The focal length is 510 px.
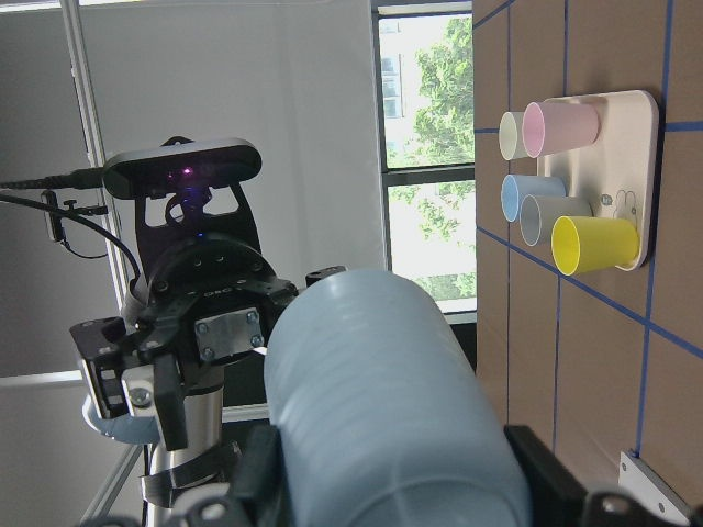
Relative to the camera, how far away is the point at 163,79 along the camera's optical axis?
5.333ft

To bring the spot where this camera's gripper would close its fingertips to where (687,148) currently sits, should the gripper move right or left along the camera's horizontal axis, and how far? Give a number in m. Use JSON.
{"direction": "right", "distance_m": 0.339}

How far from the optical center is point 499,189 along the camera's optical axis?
1.141 m

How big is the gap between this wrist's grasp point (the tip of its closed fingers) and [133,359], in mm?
116

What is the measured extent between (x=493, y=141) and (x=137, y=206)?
978 millimetres

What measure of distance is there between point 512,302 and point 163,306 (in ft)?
3.176

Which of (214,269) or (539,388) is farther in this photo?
(539,388)

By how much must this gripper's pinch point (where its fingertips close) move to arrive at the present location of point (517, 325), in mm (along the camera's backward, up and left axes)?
(-946, -82, -337)

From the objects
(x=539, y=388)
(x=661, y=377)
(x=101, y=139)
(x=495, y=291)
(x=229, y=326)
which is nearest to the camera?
(x=229, y=326)

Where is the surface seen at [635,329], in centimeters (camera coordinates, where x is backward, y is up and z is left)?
(-66.4, -9.1, -36.4)

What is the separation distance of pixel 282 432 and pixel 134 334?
0.478 ft

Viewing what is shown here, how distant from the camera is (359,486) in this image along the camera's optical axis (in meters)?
0.104

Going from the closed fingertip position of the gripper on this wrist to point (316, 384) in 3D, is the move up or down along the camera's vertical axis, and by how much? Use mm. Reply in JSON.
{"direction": "up", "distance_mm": 28}

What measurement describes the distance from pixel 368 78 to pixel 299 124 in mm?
276

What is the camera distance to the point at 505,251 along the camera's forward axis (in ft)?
3.711

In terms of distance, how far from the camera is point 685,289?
56.0 centimetres

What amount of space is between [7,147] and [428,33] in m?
1.637

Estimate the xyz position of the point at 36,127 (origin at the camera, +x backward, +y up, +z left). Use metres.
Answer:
(-1.717, 0.450, 1.091)

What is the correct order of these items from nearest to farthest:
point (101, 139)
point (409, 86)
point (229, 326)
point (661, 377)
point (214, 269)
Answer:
1. point (229, 326)
2. point (214, 269)
3. point (661, 377)
4. point (101, 139)
5. point (409, 86)

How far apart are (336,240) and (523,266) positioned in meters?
0.921

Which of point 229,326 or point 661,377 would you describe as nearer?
point 229,326

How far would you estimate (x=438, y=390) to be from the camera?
0.399ft

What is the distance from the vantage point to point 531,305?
3.347 ft

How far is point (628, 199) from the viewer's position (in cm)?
64.4

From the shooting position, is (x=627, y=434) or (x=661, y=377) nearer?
(x=661, y=377)

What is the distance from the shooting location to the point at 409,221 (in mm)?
2308

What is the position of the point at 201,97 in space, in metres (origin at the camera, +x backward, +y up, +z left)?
(-1.653, 0.532, 0.509)
